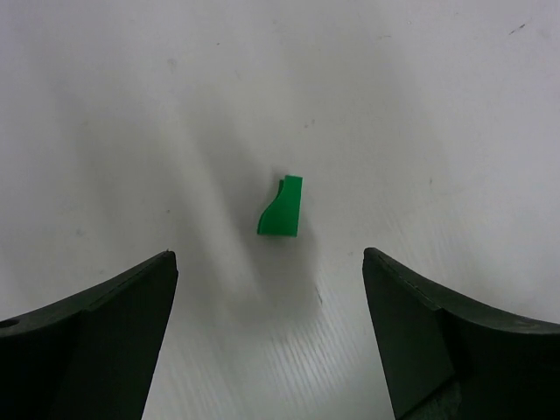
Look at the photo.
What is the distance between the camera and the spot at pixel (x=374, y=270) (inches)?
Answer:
Looks like 5.1 in.
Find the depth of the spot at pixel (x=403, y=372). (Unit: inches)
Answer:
Roughly 3.9 in from the viewpoint.
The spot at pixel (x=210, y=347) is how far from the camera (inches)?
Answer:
Roughly 7.1 in.
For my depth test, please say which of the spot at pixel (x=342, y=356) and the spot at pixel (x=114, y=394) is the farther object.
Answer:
The spot at pixel (x=342, y=356) is deeper.
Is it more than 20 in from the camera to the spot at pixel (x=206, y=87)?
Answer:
No
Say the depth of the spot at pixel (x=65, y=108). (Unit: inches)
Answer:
It's 6.9 in away.
